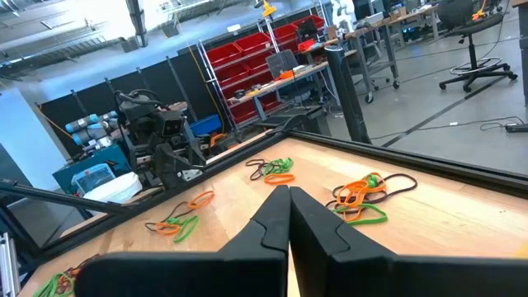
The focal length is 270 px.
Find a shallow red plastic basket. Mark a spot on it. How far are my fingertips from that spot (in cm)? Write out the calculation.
Where the fingertips would meet: pixel (290, 195), depth ≈ 10.9 cm
Shallow red plastic basket: pixel (235, 73), depth ≈ 381.6 cm
Forward = object depth - fingertip depth = 381.6 - 10.9 = 370.7 cm
Right of the fingertips ≈ -42.0 cm
Down from the fingertips ≈ -111.4 cm
Total distance = √(forward² + right² + down²) = √(370.7² + (-42.0)² + (-111.4)²) = 389.3 cm
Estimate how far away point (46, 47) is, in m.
3.75
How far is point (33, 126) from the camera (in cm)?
383.3
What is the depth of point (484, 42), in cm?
376.6
